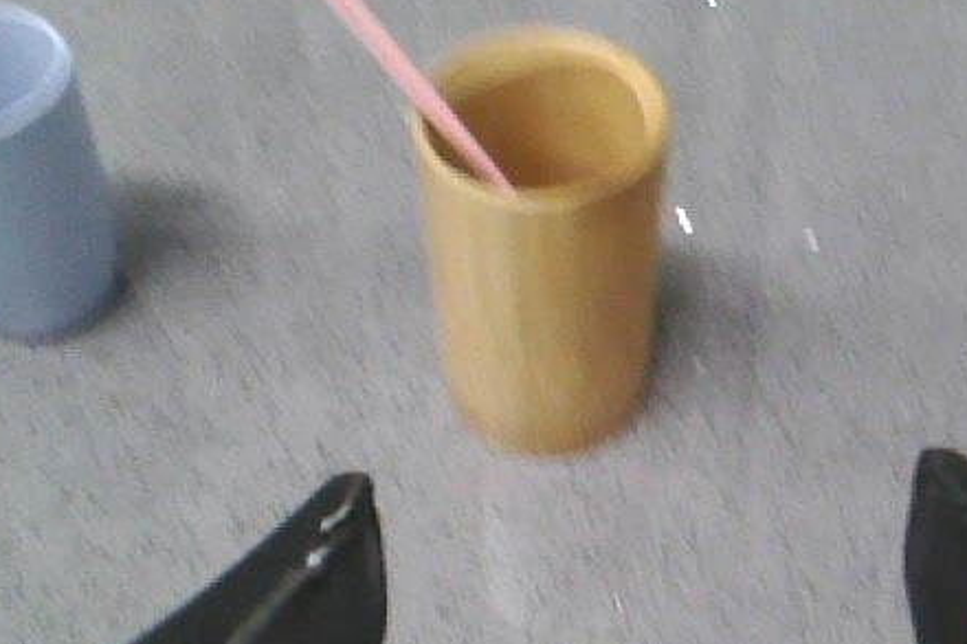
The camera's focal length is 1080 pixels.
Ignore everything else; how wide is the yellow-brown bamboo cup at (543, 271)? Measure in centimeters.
7.4 centimetres
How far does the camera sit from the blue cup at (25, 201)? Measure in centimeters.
36.4 centimetres
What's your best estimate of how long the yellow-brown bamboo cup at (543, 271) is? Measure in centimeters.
14.8 centimetres
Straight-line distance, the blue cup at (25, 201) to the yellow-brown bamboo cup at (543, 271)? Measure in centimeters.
18.2 centimetres
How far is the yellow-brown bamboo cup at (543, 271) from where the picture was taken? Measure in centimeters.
32.6 centimetres
